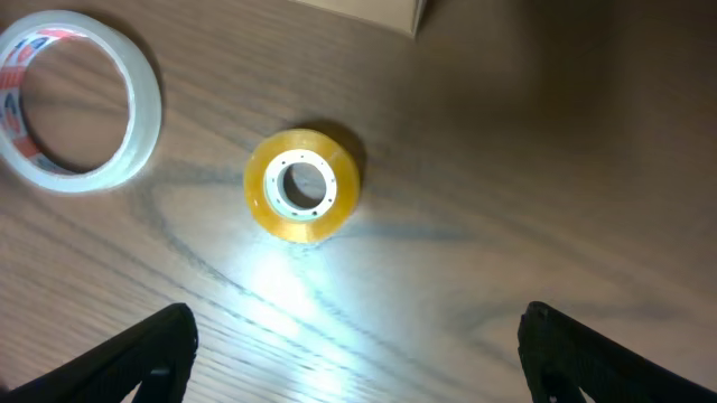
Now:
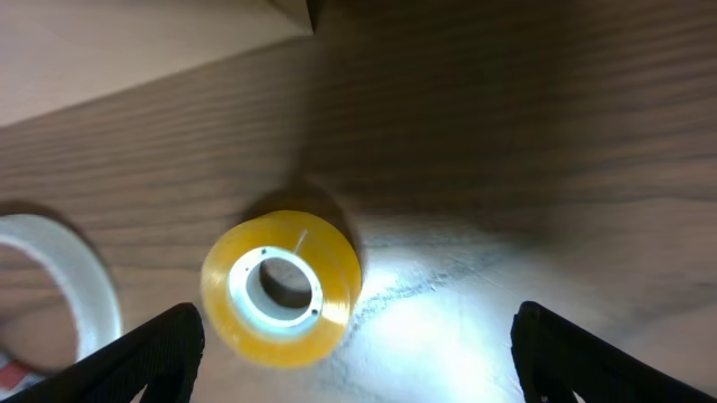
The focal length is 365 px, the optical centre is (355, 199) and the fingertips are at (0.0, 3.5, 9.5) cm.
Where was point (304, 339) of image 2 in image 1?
[301, 226]
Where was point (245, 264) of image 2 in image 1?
[284, 159]
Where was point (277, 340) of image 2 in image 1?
[281, 217]
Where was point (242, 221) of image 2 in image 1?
[295, 127]
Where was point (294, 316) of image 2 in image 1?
[298, 208]
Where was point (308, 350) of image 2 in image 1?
[299, 235]
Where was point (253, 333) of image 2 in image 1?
[269, 204]
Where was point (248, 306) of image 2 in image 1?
[272, 186]
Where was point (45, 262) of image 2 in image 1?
[126, 78]
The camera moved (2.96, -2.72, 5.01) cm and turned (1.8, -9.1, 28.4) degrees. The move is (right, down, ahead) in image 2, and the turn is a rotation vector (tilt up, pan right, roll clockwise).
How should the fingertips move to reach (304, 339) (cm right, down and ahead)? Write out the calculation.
Match in image 1: (301, 226)
Lens distortion: small
Corrected for the turn = (301, 226) rotated by (-1.8, 9.1, -28.4) degrees = (379, 245)
Disparity in y = 245 - 339 = -94 px
Pixels from centre = 245 - 199 = 46 px
Depth = (focal length * move down - pixels from centre * move ahead) / disparity = (365 * (-2.72) - 46 * 5.01) / (-94) = (-992.8 - 230.46) / (-94) = -1223.26 / (-94) = 13.0 cm
Right of the camera = (x - centre x) * depth / focal length = (304 - 355) * 13.0 / 365 = -1.8 cm
Down from the camera = (y - centre y) * depth / focal length = (339 - 199) * 13.0 / 365 = 5.0 cm
From the fingertips = (right, down, depth) - fingertips = (-1.8, 5.0, 13.0) - (0.0, 3.5, 9.5) = (-1.8, 1.5, 3.5) cm
If I closed now, would that point be between the fingertips? no
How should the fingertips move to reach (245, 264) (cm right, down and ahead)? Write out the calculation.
Match in image 1: (284, 159)
Lens distortion: small
Corrected for the turn = (284, 159) rotated by (-1.8, 9.1, -28.4) degrees = (333, 195)
Disparity in x = 333 - 245 = 88 px
Pixels from centre = 333 - 355 = -22 px
Depth = (focal length * move right - pixels from centre * move ahead) / disparity = (365 * 2.96 - (-22) * 5.01) / 88 = (1080.4 - (-110.22)) / 88 = 1190.62 / 88 = 13.5 cm
Right of the camera = (x - centre x) * depth / focal length = (245 - 355) * 13.5 / 365 = -4.1 cm
Down from the camera = (y - centre y) * depth / focal length = (264 - 199) * 13.5 / 365 = 2.4 cm
From the fingertips = (right, down, depth) - fingertips = (-4.1, 2.4, 13.5) - (0.0, 3.5, 9.5) = (-4.1, -1.1, 4.0) cm
If I closed now, would that point be between the fingertips? no
